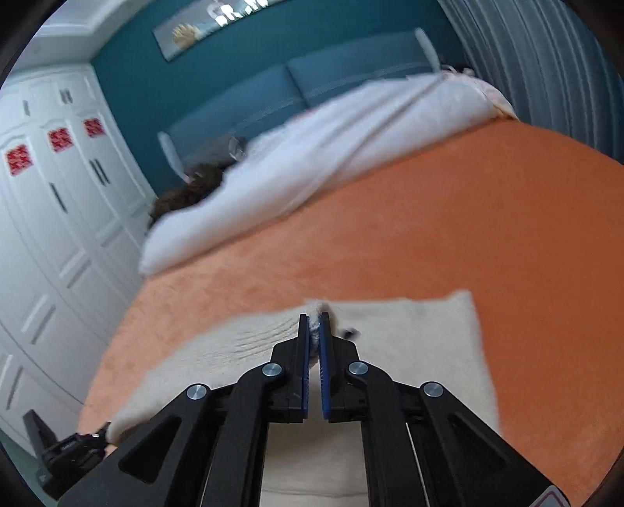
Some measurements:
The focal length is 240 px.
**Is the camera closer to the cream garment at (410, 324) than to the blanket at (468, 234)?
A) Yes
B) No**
A

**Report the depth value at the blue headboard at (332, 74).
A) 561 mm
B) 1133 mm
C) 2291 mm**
B

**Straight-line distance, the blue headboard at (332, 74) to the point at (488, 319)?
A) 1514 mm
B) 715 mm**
A

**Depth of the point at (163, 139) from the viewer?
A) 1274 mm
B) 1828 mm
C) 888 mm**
A

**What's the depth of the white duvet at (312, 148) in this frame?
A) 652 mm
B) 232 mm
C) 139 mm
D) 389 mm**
A

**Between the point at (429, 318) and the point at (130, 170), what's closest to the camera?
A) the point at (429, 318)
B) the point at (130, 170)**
A

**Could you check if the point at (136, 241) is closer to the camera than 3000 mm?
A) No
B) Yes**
B

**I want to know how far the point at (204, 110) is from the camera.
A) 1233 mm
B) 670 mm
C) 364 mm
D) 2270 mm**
A

